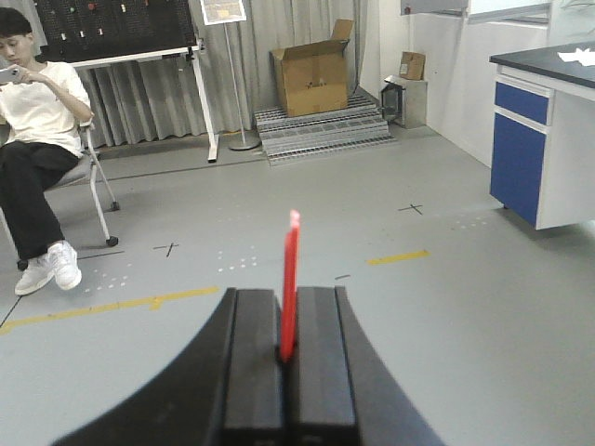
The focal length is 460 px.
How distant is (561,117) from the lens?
1.72 metres

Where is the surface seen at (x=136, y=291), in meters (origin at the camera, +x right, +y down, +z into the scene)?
(-0.655, 0.386, 1.989)

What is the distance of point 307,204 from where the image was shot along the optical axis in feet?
8.44

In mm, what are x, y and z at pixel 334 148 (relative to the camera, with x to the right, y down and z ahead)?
(338, -393, 3332)

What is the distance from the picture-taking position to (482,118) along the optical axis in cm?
276.4

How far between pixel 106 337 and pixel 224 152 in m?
2.06

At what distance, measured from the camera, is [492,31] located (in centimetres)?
249.5

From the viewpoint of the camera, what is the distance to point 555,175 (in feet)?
5.97

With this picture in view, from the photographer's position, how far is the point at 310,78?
11.208 feet

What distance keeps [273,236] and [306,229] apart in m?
0.17

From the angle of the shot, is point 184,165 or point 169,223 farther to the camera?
point 184,165

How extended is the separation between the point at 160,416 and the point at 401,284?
1837 millimetres

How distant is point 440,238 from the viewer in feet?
6.88

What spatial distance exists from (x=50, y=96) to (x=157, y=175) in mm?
1048

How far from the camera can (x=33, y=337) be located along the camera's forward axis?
1.79 metres

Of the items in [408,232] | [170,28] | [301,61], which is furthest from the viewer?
[301,61]

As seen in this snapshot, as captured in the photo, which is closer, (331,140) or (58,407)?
(58,407)

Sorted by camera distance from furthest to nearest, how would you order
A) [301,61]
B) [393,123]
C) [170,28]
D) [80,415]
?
[393,123]
[301,61]
[170,28]
[80,415]

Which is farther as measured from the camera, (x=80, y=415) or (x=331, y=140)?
(x=331, y=140)

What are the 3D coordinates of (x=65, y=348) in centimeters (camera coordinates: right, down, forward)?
(-82.1, 54.3, 170.7)

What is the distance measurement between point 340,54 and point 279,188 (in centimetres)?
123.0

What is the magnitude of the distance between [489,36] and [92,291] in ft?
7.88

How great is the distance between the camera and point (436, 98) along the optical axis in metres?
3.39
